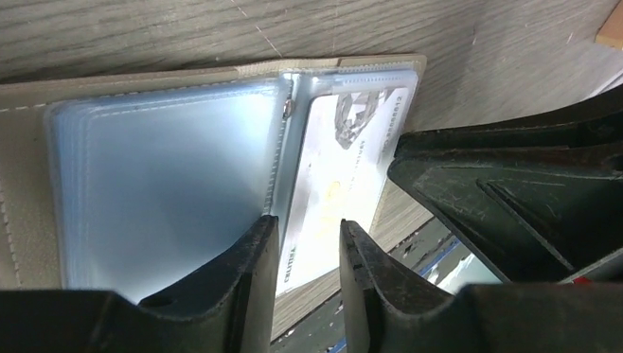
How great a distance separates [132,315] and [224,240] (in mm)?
106

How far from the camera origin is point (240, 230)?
14.5 centimetres

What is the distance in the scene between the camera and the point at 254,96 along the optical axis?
0.397ft

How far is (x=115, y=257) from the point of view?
0.116m

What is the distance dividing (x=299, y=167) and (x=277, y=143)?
13 millimetres

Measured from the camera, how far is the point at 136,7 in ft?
0.293

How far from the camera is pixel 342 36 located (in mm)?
138

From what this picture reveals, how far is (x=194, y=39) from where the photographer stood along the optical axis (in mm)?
102

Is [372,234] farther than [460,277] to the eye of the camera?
No

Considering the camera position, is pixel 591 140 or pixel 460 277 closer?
pixel 591 140

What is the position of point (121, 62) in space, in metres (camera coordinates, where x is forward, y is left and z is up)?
(0.093, 0.043, 0.026)

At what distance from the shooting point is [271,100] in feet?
0.414

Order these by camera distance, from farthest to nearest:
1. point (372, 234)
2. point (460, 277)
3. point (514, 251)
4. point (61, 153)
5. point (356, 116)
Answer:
point (460, 277)
point (372, 234)
point (514, 251)
point (356, 116)
point (61, 153)

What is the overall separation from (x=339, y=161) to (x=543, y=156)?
76 mm

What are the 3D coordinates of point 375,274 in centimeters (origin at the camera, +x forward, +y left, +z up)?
(8.8, -1.4, -2.1)

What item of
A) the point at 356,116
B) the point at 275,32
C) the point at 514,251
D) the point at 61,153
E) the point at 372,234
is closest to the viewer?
the point at 61,153

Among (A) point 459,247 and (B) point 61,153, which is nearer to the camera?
(B) point 61,153

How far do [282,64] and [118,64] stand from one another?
0.048m

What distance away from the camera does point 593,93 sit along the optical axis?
46.3 centimetres

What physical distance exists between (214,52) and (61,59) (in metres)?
0.036

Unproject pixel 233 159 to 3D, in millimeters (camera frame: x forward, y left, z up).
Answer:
(127, 24, 5)

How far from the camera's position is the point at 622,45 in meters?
0.345

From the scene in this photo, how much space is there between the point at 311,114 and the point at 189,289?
0.242 ft
